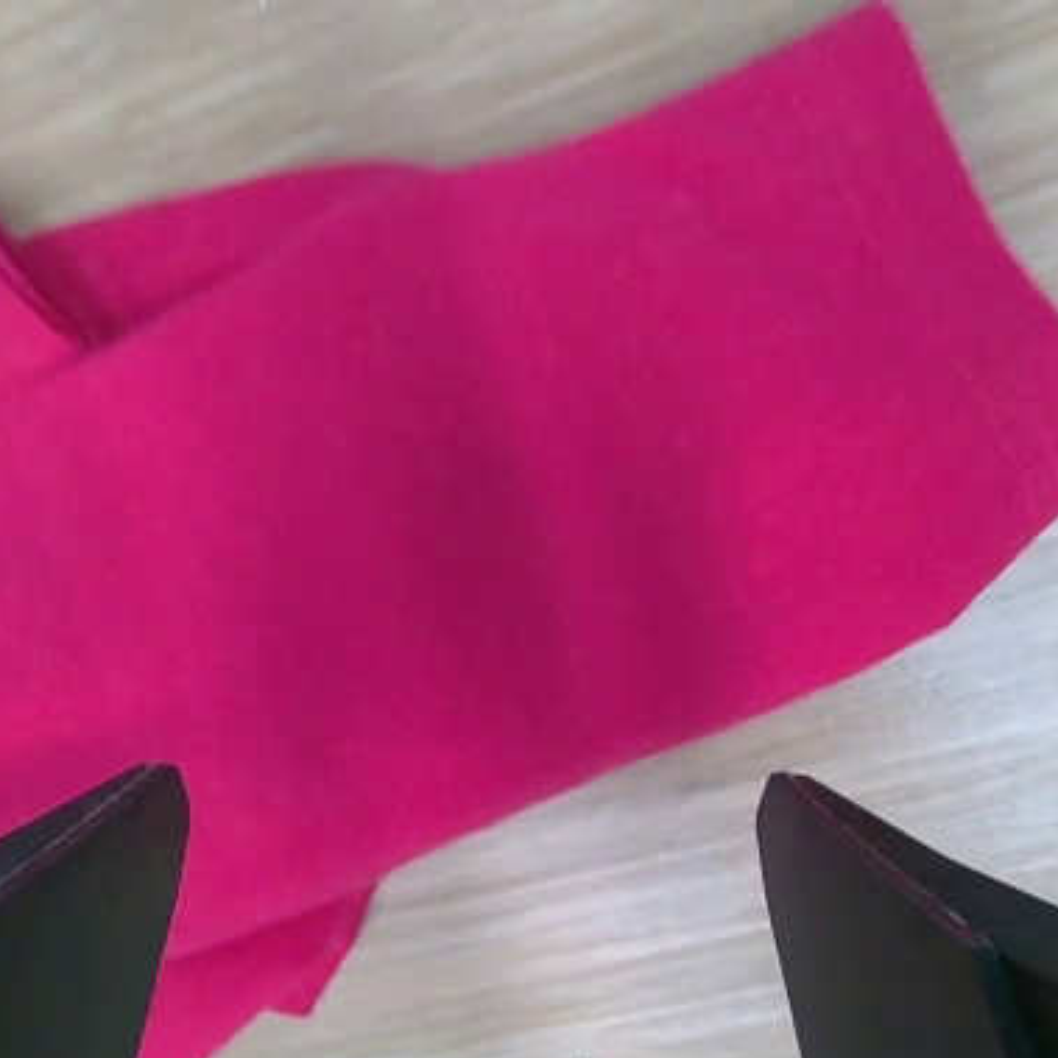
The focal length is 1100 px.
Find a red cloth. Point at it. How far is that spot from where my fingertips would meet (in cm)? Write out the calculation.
Where the fingertips would meet: at (463, 801), depth ~ 14.9 cm
Red cloth: at (389, 495), depth ~ 20.0 cm
Forward = object depth - fingertip depth = 20.0 - 14.9 = 5.1 cm
Right of the fingertips ~ -1.5 cm
Down from the fingertips ~ -5.0 cm
Total distance = sqrt(forward**2 + right**2 + down**2) = sqrt(5.1**2 + (-1.5)**2 + (-5.0)**2) = 7.3 cm
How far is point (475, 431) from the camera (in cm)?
19.6
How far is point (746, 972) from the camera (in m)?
0.245
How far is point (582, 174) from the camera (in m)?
0.196
